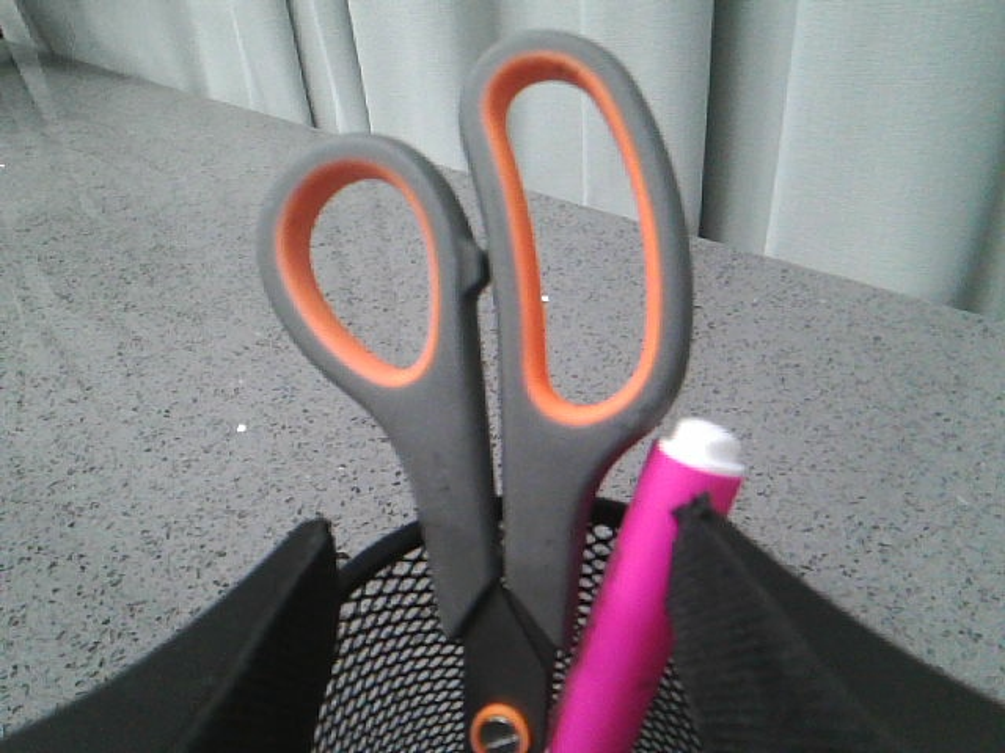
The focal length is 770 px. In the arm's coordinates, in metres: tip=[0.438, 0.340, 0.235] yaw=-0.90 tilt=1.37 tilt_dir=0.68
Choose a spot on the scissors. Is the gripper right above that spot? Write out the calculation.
Scissors: at (504, 571)
Going straight down, the gripper lands at: (518, 615)
Offset right in the image ≈ -0.002 m
Offset up in the image ≈ 0.005 m
Image right, in the arm's axes = (cos(yaw), sin(yaw)) = (cos(-0.90), sin(-0.90)) = (0.622, -0.783)
Image up, in the arm's axes = (-sin(yaw), cos(yaw)) = (0.783, 0.622)
Move = offset right × image right + offset up × image up = -0.002 × (0.622, -0.783) + 0.005 × (0.783, 0.622) = (0.003, 0.005) m
Goal = tip + move = (0.438, 0.340) + (0.003, 0.005) = (0.441, 0.345) m
Distance to move = √(0.003² + 0.005²) = 0.006 m
Lined up (within 0.02 m)? 0.006 < 0.02, so yes
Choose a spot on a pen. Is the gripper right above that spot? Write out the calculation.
Pen: at (625, 643)
Going straight down, the gripper lands at: (518, 615)
Offset right in the image ≈ 0.017 m
Offset up in the image ≈ -0.003 m
Image right, in the arm's axes = (cos(yaw), sin(yaw)) = (cos(-0.90), sin(-0.90)) = (0.622, -0.783)
Image up, in the arm's axes = (-sin(yaw), cos(yaw)) = (0.783, 0.622)
Move = offset right × image right + offset up × image up = 0.017 × (0.622, -0.783) + (-0.003) × (0.783, 0.622) = (0.008, -0.015) m
Goal = tip + move = (0.438, 0.340) + (0.008, -0.015) = (0.446, 0.325) m
Distance to move = √(0.008² + (-0.015)²) = 0.017 m
Lined up (within 0.02 m)? 0.017 < 0.02, so yes
